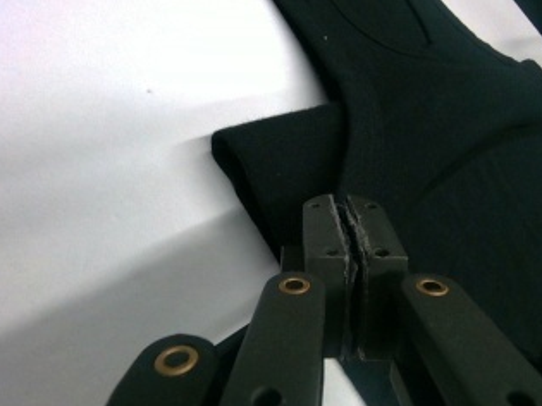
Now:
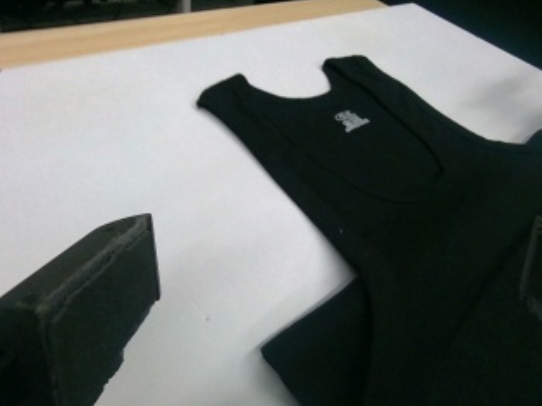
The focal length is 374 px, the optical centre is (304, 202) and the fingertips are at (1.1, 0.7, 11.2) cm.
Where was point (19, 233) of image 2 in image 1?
out of view
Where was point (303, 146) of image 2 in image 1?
out of view
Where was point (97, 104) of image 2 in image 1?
out of view
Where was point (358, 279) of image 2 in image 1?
[331, 101]
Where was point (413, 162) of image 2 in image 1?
[405, 24]
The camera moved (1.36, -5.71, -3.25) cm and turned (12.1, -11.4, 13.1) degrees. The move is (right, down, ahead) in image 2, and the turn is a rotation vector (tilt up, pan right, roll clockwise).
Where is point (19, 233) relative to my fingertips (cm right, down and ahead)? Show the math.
Match in image 1: out of view, so can't triangulate
Depth by eye ≈ 18.8 cm
Right of the camera ≈ -14.5 cm
Down from the camera ≈ 1.6 cm
From the fingertips = (right, down, depth) - fingertips = (-14.5, 1.6, 18.8) - (1.1, 0.7, 11.2) = (-15.6, 0.9, 7.6) cm
Between the fingers? no
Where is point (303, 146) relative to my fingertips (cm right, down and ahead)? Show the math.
Match in image 1: out of view, so can't triangulate
Depth by eye ≈ 28.6 cm
Right of the camera = (x - centre x) · depth / focal length = (303 - 304) · 28.6 / 374 = -0.1 cm
Down from the camera = (y - centre y) · depth / focal length = (146 - 202) · 28.6 / 374 = -4.3 cm
From the fingertips = (right, down, depth) - fingertips = (-0.1, -4.3, 28.6) - (1.1, 0.7, 11.2) = (-1.2, -5.0, 17.4) cm
Between the fingers? no
